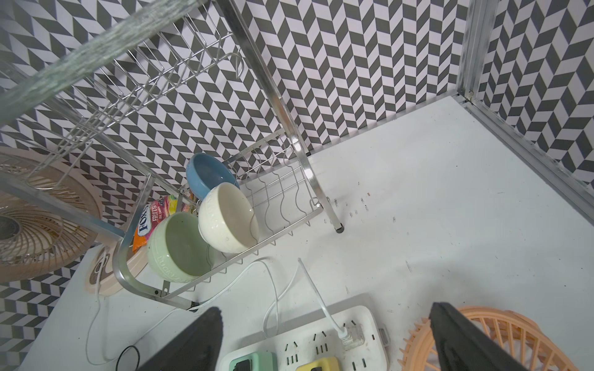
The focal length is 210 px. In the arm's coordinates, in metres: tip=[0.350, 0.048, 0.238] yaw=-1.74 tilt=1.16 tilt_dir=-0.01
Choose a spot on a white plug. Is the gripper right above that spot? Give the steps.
White plug: at (349, 334)
Going straight down, the gripper lands at: (370, 347)
Gap right in the picture ≈ -0.022 m
Gap up in the picture ≈ 0.011 m
Picture right, in the arm's axes = (cos(yaw), sin(yaw)) = (cos(-1.74), sin(-1.74)) = (-0.168, -0.986)
Picture up, in the arm's axes = (-sin(yaw), cos(yaw)) = (0.986, -0.168)
Move = gap right × picture right + gap up × picture up = -0.022 × (-0.168, -0.986) + 0.011 × (0.986, -0.168) = (0.015, 0.020) m
Goal = tip + move = (0.350, 0.048) + (0.015, 0.020) = (0.365, 0.068) m
Length of the move = √(0.015² + 0.020²) = 0.025 m
Lined up (within 0.02 m)? 0.025 ≥ 0.02, so no
